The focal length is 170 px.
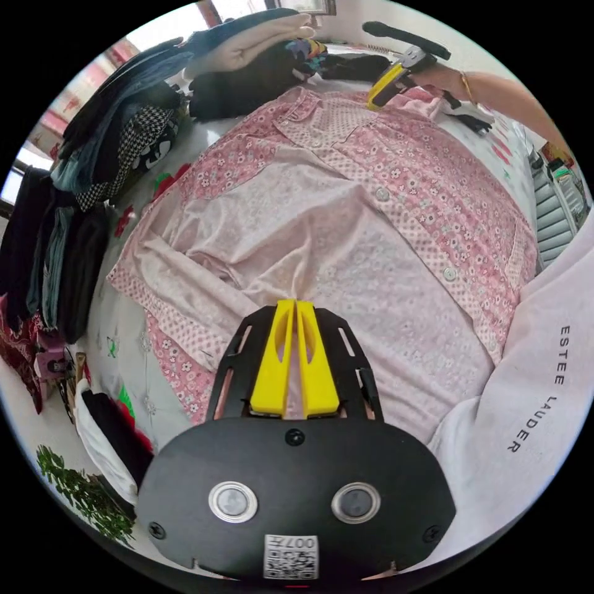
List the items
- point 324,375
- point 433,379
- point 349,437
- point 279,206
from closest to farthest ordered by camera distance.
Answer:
1. point 349,437
2. point 324,375
3. point 433,379
4. point 279,206

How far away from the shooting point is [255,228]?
0.18 metres

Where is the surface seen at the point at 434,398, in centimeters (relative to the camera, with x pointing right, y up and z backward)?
(13.3, -9.6, -12.6)

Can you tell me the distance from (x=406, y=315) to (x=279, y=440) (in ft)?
0.48

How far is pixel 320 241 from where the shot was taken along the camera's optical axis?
0.546ft

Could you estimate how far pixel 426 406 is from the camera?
0.414 ft

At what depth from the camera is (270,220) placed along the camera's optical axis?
0.583 feet

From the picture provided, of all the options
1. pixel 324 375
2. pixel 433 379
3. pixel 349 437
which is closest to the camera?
pixel 349 437

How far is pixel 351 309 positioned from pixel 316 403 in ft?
0.34

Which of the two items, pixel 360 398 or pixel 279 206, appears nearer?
pixel 360 398

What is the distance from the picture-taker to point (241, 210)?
188mm

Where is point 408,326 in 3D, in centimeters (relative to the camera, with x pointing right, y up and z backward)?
(9.9, -2.3, -14.2)

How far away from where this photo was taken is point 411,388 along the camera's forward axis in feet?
0.44

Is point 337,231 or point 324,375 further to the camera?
point 337,231

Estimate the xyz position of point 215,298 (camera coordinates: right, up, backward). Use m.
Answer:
(-0.090, 0.003, -0.169)

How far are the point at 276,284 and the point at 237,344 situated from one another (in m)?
0.09

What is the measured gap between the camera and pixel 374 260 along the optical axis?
6.04 inches

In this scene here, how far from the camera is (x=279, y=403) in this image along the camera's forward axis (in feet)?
0.20

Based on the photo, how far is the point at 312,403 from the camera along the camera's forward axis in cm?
6.1

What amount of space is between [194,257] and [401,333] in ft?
0.79

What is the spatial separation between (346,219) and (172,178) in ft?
0.99
